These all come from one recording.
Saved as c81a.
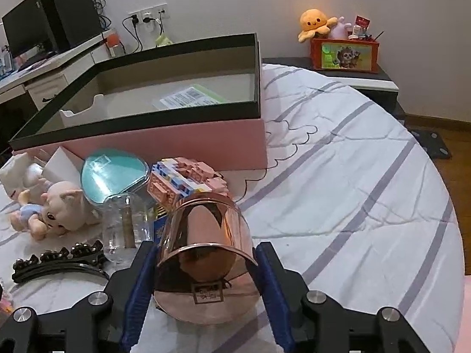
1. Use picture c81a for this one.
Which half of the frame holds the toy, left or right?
right
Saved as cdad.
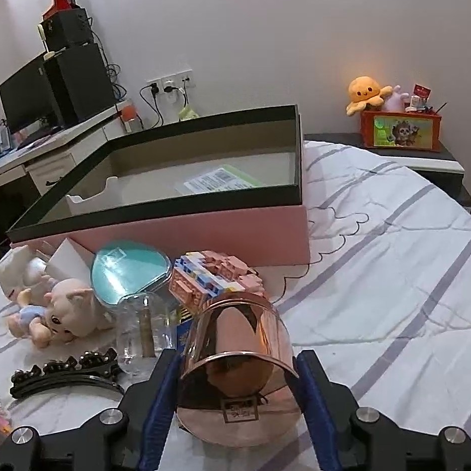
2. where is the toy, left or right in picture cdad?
right
